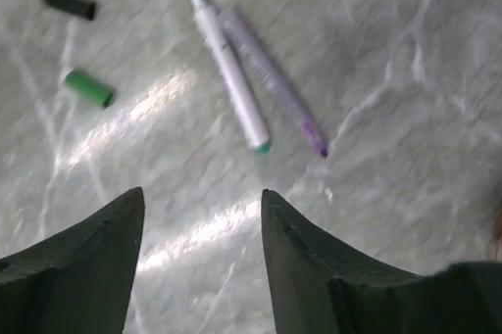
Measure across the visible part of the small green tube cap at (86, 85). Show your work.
Actual span ≈ 3.2 cm
Edge pixels: (67, 75), (112, 101)
Span in pixels = √((112 − 67)² + (101 − 75)²) = 52 px
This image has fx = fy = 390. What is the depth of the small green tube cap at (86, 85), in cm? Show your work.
Depth = focal length × actual span / span in pixels = 390 × 3.2 / 52 = 24.0 cm
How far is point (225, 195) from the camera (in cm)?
25.9
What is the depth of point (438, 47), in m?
0.21
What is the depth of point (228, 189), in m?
0.26
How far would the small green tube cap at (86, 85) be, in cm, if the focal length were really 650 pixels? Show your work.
Depth = focal length × actual span / span in pixels = 650 × 3.2 / 52 = 40.0 cm
